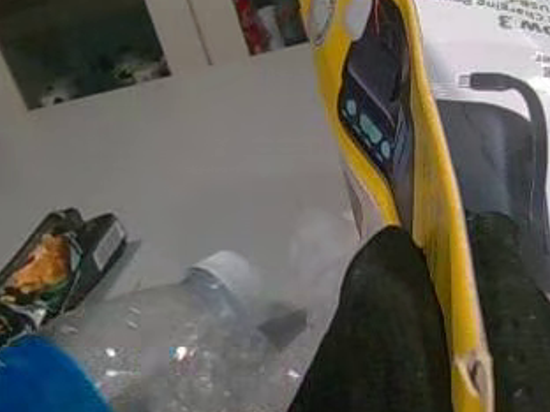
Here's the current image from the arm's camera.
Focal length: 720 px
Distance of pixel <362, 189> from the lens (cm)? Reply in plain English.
The z-distance from the camera to pixel <362, 189> is 11.8 cm.
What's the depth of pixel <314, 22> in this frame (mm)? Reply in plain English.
Pixel <314, 22> sits 137 mm from the camera.
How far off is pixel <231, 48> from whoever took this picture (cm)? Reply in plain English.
The z-distance from the camera to pixel <231, 48> is 112.9 cm.
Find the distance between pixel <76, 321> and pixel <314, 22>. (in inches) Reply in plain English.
Measured point to point, pixel <76, 321> and pixel <314, 22> are 5.3 in apart.
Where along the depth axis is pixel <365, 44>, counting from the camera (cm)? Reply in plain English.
The range from the camera to pixel <365, 44> is 12.0 cm.
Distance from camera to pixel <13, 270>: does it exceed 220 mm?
Yep.
